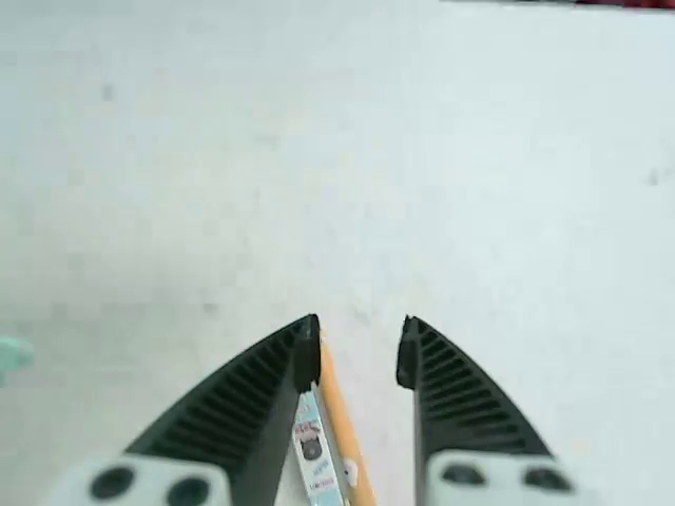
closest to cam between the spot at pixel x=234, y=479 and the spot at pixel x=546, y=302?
the spot at pixel x=234, y=479

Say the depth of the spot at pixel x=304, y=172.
approx. 12.7 inches

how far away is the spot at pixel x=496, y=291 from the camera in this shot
approx. 11.7 inches

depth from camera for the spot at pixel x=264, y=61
approx. 14.1 inches

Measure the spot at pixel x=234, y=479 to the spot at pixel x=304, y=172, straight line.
approx. 10.4 inches

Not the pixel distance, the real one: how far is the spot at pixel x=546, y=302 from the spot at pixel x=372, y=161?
approx. 5.7 inches

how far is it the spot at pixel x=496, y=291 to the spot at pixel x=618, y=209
approx. 4.4 inches

